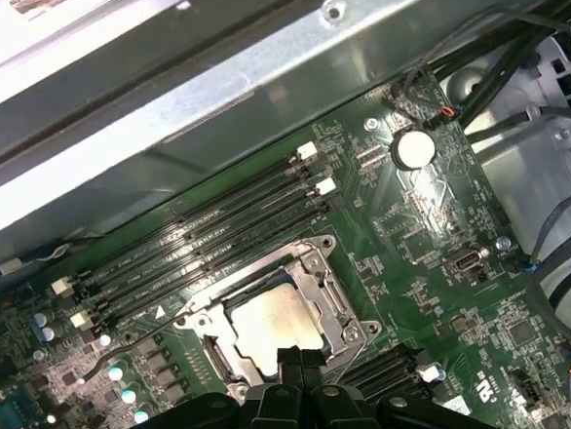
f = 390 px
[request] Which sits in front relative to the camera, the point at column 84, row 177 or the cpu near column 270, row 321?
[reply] point at column 84, row 177
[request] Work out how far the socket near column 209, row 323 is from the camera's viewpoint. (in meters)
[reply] 0.22
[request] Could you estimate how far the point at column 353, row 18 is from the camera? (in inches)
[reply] 3
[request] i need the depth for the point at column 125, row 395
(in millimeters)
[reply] 214
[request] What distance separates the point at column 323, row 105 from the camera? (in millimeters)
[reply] 198
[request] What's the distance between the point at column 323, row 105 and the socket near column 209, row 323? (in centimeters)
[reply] 13
